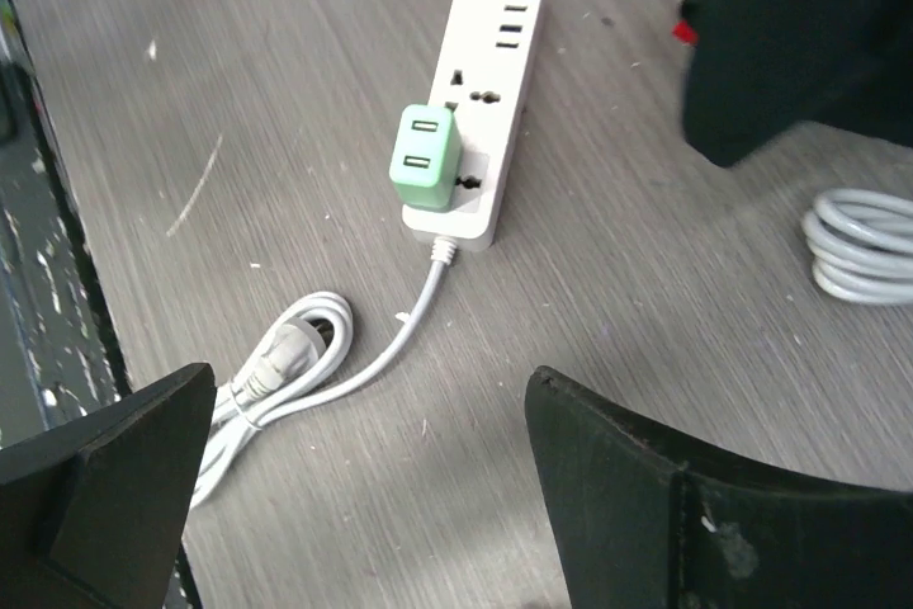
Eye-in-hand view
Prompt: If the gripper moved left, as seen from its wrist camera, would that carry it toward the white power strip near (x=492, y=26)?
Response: no

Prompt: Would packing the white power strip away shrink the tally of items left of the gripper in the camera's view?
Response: no

